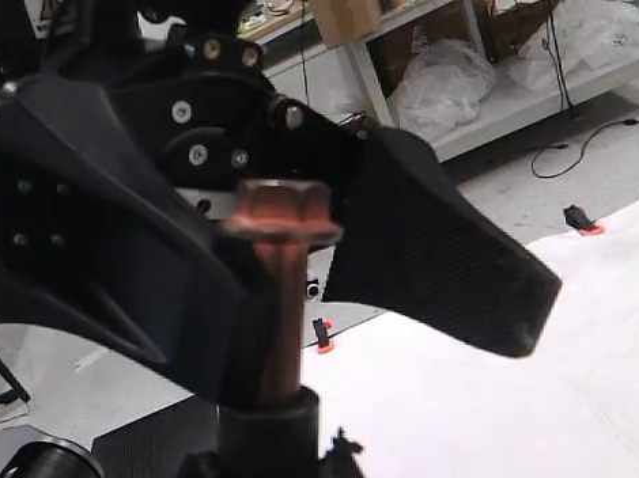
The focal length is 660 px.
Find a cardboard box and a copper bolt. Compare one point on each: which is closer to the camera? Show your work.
Cardboard box: at (344, 21), depth ≈ 219.7 cm
Copper bolt: at (282, 216), depth ≈ 9.9 cm
Depths: 9.9 < 219.7
Closer to the camera: copper bolt
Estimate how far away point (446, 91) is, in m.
2.666
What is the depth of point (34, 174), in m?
0.131
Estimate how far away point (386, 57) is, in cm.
294.1
